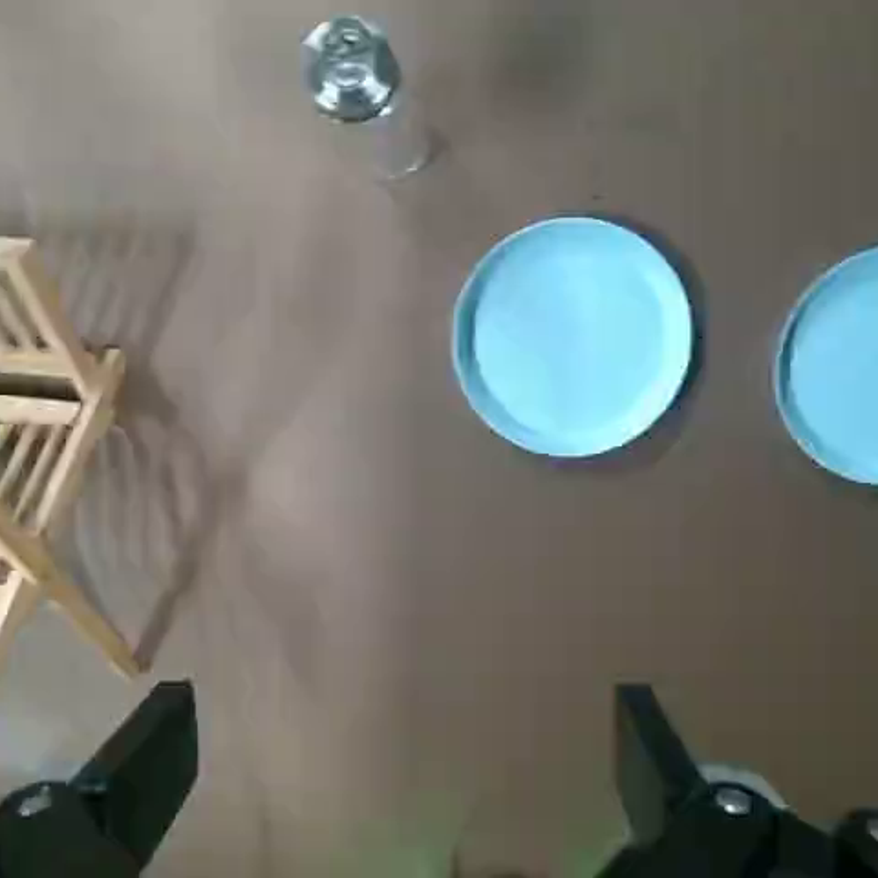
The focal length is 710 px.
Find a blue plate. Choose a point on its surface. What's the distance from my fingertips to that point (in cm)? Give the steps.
Where the fingertips would meet: pixel (409, 690), depth ≈ 15.6 cm
Blue plate: pixel (575, 333), depth ≈ 56.7 cm
Ahead = object depth - fingertip depth = 56.7 - 15.6 = 41.1 cm
Right of the fingertips ≈ 11.0 cm
Down from the fingertips ≈ -14.1 cm
Distance = sqrt(ahead^2 + right^2 + down^2) = sqrt(41.1^2 + 11.0^2 + (-14.1)^2) = 44.8 cm
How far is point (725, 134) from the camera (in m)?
0.534
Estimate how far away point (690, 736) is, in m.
0.617
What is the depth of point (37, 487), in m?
0.577
